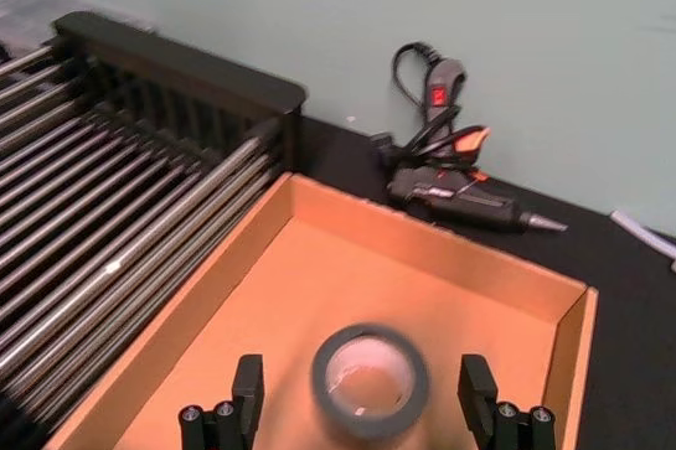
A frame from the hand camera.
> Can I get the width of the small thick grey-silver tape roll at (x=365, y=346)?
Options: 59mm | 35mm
59mm
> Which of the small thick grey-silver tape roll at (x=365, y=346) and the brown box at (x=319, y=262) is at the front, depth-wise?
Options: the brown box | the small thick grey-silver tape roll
the small thick grey-silver tape roll
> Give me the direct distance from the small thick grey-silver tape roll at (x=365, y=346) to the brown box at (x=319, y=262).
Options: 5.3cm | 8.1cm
8.1cm
